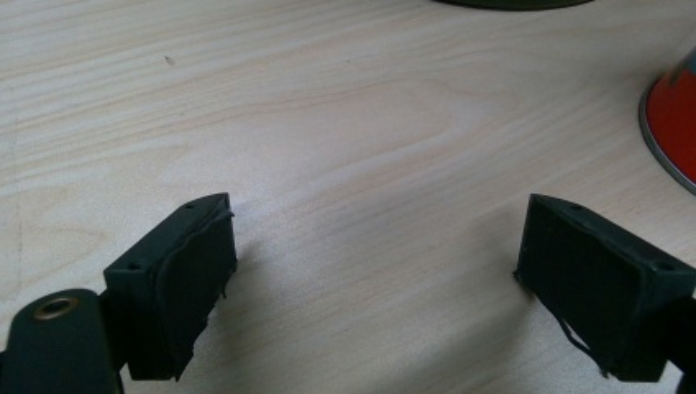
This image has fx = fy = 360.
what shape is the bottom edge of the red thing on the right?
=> curved, like a circle
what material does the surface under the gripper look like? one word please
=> wood
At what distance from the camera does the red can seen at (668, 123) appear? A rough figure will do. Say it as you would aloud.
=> one hundred seventeen millimetres
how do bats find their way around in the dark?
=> most bats use echolocation, making high-pitched sounds and listening for the echoes.
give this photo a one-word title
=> gripper
